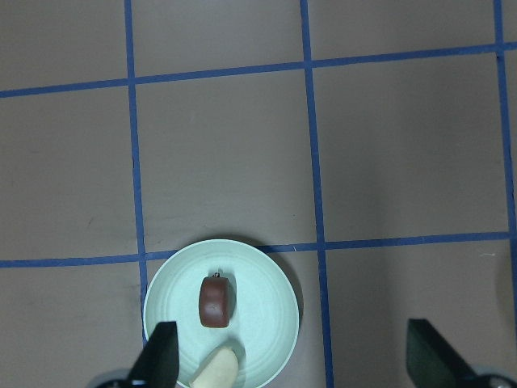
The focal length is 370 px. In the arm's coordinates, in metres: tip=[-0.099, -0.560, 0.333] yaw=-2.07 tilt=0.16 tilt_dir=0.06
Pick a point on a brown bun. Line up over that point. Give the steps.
Brown bun: pixel (215, 301)
Spot straight below the gripper: (292, 245)
Offset right in the image ≈ -0.095 m
Offset up in the image ≈ -0.063 m
Image right, in the arm's axes = (cos(yaw), sin(yaw)) = (cos(-2.07), sin(-2.07)) = (-0.479, -0.878)
Image up, in the arm's axes = (-sin(yaw), cos(yaw)) = (0.878, -0.479)
Move = offset right × image right + offset up × image up = -0.095 × (-0.479, -0.878) + (-0.063) × (0.878, -0.479) = (-0.010, 0.114) m
Goal = tip + move = (-0.099, -0.560) + (-0.010, 0.114) = (-0.109, -0.446) m
Distance to move = √((-0.010)² + 0.114²) = 0.114 m
Lined up before moving (within 0.02 m)? 0.114 ≥ 0.02, so no
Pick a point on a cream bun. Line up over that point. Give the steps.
Cream bun: pixel (216, 371)
Spot straight below the gripper: (292, 245)
Offset right in the image ≈ -0.094 m
Offset up in the image ≈ -0.150 m
Image right, in the arm's axes = (cos(yaw), sin(yaw)) = (cos(-2.07), sin(-2.07)) = (-0.479, -0.878)
Image up, in the arm's axes = (-sin(yaw), cos(yaw)) = (0.878, -0.479)
Move = offset right × image right + offset up × image up = -0.094 × (-0.479, -0.878) + (-0.150) × (0.878, -0.479) = (-0.087, 0.154) m
Goal = tip + move = (-0.099, -0.560) + (-0.087, 0.154) = (-0.186, -0.406) m
Distance to move = √((-0.087)² + 0.154²) = 0.177 m
Lined up before moving (within 0.02 m)? 0.177 ≥ 0.02, so no
